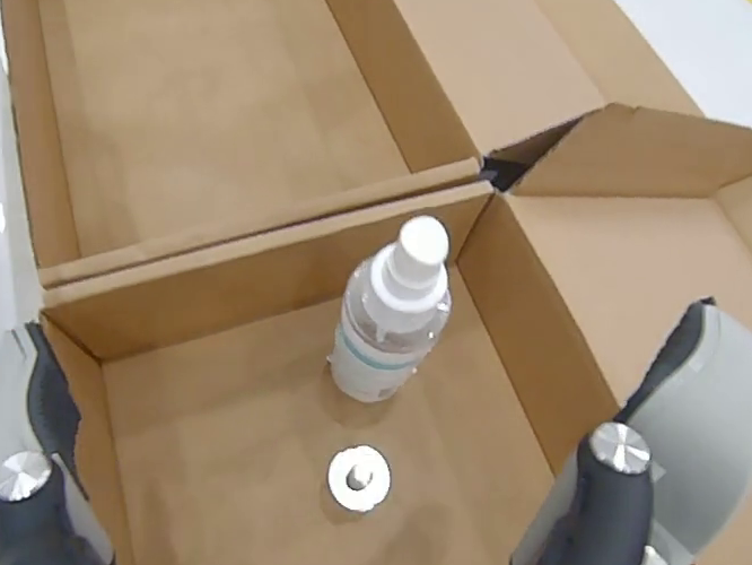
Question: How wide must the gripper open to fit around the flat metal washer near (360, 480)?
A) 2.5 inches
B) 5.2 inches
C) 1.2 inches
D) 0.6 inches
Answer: C

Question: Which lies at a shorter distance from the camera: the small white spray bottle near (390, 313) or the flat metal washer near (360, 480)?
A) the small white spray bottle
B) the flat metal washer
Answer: A

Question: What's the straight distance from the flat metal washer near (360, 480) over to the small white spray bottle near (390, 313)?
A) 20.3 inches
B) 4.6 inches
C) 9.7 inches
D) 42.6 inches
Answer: B

